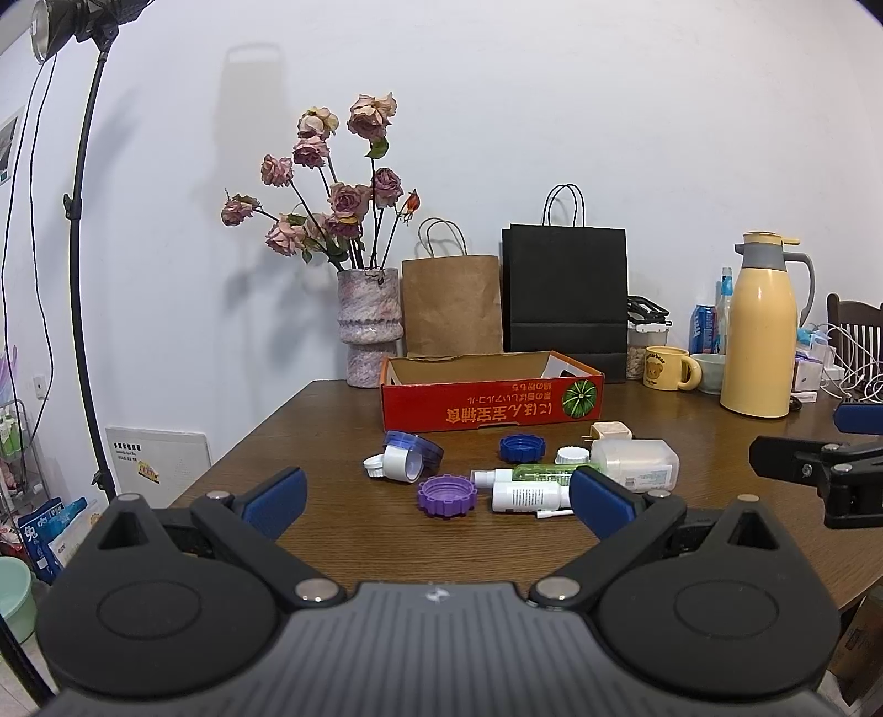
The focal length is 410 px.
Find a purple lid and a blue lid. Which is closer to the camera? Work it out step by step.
Purple lid: at (447, 495), depth ≈ 36.1 cm
Blue lid: at (522, 447), depth ≈ 48.0 cm
Comparison: 36.1 < 48.0
Answer: purple lid
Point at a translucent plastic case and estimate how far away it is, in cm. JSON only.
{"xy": [634, 463], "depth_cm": 36.1}
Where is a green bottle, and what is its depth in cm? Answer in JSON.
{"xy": [544, 472], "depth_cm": 37.7}
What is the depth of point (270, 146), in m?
0.833
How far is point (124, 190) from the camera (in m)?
0.840
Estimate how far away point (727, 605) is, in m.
0.045
